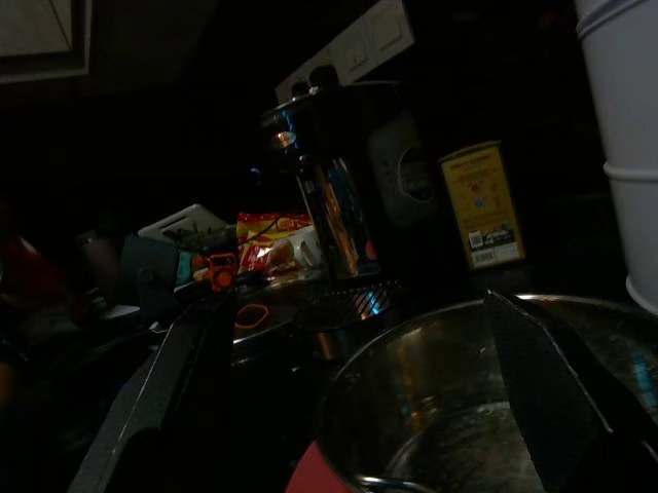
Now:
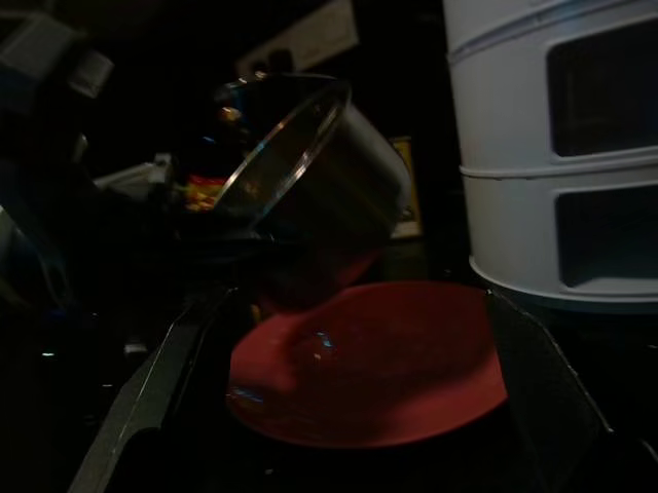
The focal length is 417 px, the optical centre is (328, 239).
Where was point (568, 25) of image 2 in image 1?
out of view
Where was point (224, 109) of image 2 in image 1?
[277, 135]
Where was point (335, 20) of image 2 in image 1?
[385, 22]
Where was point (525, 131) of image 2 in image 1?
out of view
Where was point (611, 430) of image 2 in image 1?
on the gripper
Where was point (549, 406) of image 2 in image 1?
on the gripper
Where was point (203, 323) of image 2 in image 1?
on the gripper
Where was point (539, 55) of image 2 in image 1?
out of view
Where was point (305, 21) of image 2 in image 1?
[349, 30]
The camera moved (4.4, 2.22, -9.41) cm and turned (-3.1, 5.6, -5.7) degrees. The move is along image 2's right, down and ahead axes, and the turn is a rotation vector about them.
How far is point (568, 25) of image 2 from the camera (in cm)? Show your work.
Match in image 1: out of view, so can't triangulate
Depth by eye ≈ 26.6 cm
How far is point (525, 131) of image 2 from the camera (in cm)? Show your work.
Match in image 1: out of view, so can't triangulate
Depth by eye ≈ 29.3 cm
